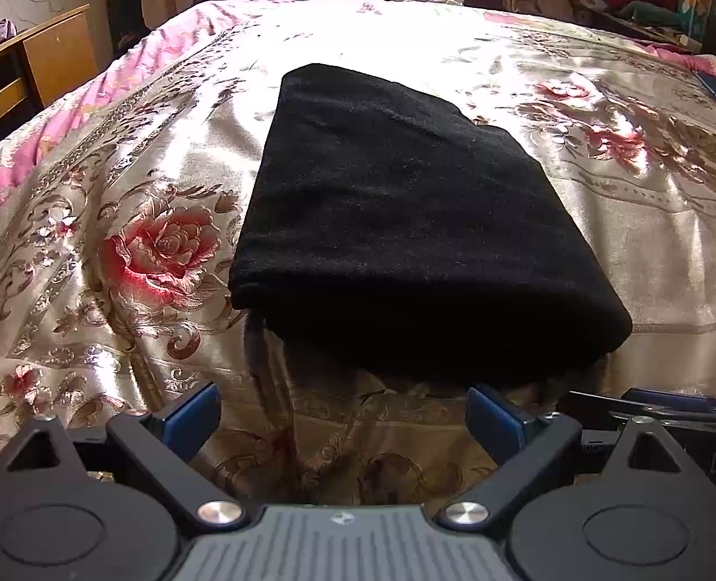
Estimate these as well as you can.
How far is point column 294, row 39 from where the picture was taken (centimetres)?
66.1

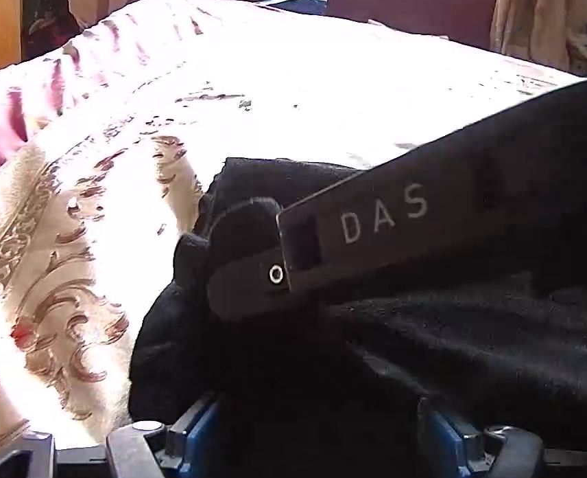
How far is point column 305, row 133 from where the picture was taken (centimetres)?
43.4

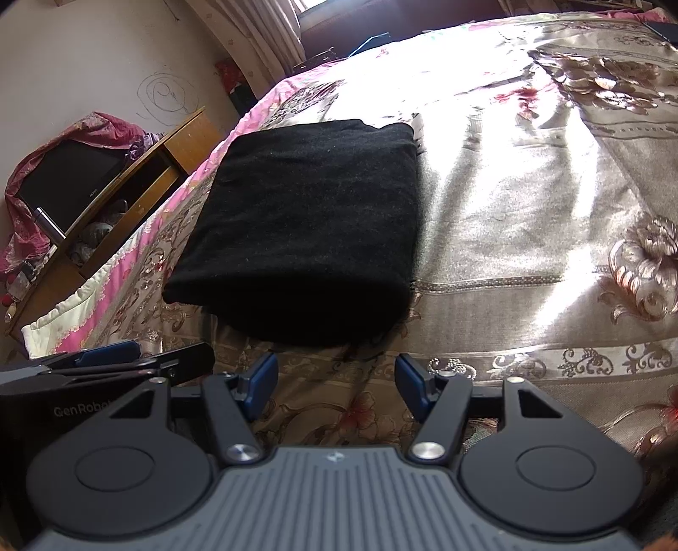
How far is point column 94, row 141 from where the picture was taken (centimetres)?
112.1

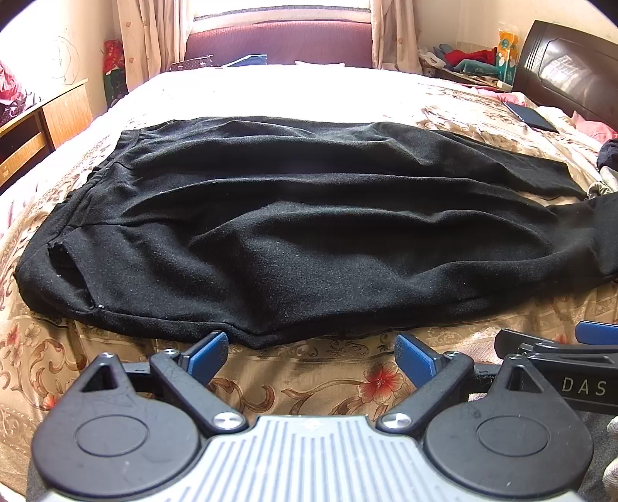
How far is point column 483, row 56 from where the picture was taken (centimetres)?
127.1

